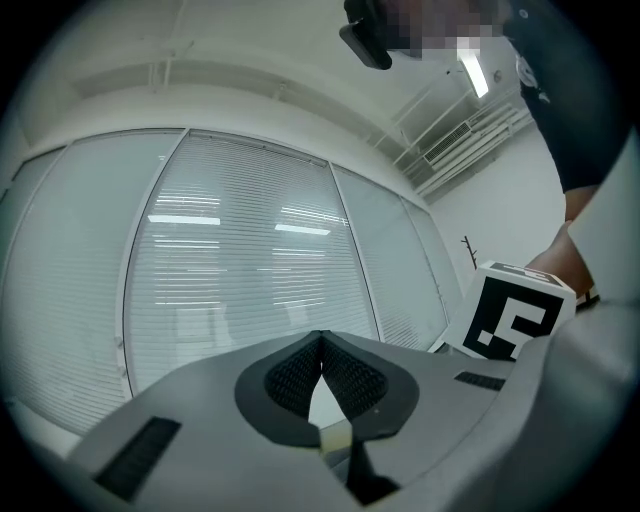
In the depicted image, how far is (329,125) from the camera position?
1.535 metres

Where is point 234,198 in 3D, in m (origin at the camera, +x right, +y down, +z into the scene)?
(-0.393, -0.273, 0.621)

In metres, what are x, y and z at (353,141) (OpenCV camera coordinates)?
(0.442, -1.499, 1.644)

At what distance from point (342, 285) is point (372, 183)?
114.4 centimetres

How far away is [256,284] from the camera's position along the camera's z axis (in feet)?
1.783

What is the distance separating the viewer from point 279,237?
0.663 metres

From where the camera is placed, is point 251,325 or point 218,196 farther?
point 218,196

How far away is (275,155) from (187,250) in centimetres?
79.1

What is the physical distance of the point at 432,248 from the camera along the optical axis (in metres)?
1.525

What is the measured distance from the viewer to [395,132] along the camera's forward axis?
171.6cm

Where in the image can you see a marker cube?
(515, 321)

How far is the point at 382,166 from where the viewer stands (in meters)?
1.730

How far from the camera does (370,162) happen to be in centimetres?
157.2

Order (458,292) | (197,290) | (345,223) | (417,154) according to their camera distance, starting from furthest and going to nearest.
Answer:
(417,154), (458,292), (345,223), (197,290)

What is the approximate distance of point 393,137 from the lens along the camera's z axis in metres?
1.776

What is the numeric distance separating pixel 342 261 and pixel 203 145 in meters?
1.051

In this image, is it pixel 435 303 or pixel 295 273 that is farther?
pixel 435 303

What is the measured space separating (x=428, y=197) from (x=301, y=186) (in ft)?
8.102
